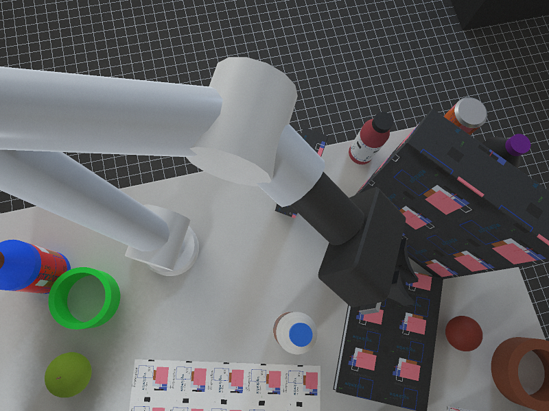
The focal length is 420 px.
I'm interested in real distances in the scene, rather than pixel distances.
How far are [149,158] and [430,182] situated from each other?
1.270m

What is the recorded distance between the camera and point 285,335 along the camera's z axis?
57.6 cm

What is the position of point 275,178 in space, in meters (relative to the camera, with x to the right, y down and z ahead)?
(0.001, -0.021, 0.332)

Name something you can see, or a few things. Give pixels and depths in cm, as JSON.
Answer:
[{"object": "bottle", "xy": [370, 138], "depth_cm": 67.8}, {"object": "ball", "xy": [464, 333], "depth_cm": 66.2}, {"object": "book", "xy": [392, 348], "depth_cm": 67.9}]

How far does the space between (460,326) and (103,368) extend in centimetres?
56.5

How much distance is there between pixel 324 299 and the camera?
0.714 m

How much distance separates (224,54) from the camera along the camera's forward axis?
1.699m

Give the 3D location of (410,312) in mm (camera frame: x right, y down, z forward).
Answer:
(223, 176, 695)

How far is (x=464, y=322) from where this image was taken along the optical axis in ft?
2.200

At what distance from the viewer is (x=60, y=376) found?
608 mm

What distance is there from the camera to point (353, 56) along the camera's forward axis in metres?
1.732

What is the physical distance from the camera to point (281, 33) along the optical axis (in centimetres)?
173.8

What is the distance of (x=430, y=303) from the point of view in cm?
70.0

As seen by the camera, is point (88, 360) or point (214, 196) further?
point (214, 196)

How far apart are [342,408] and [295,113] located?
1.195 meters

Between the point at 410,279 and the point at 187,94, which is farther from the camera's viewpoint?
the point at 410,279

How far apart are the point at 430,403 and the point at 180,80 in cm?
141.0

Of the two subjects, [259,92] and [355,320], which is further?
[355,320]
